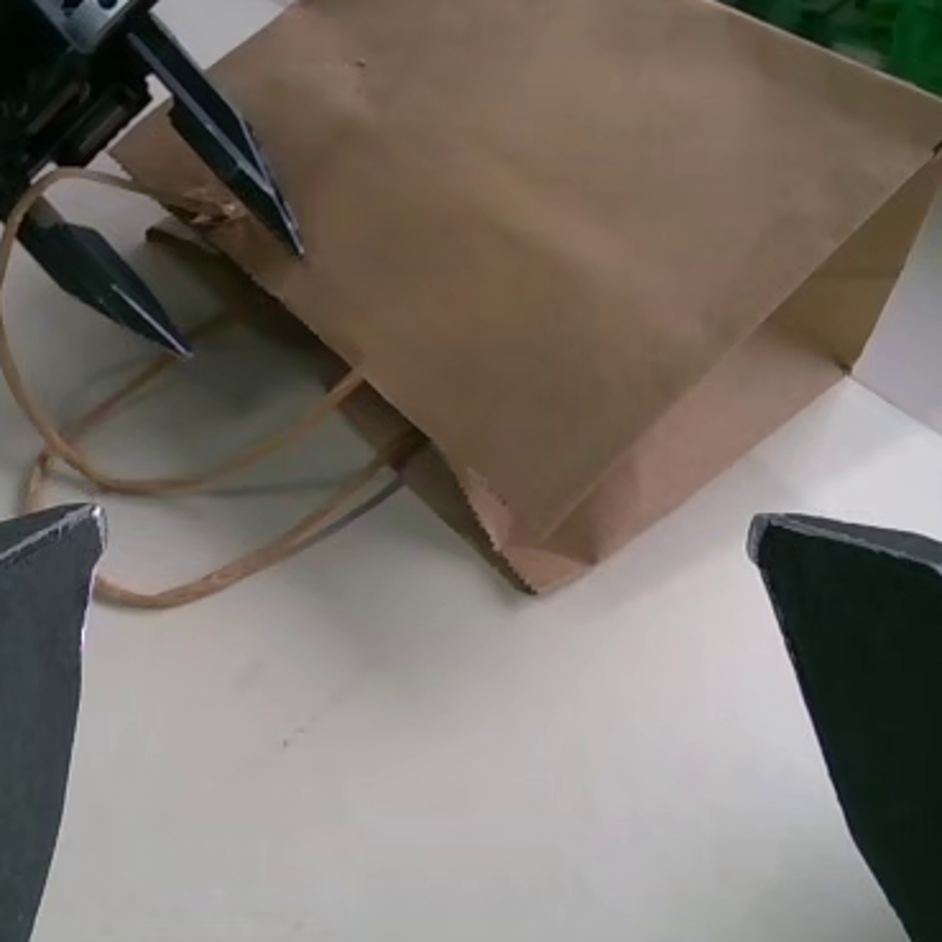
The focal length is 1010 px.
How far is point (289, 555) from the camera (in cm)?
27.3
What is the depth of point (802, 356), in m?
0.292
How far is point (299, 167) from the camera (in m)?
0.309
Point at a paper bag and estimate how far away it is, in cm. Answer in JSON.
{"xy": [611, 215], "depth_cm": 26.0}
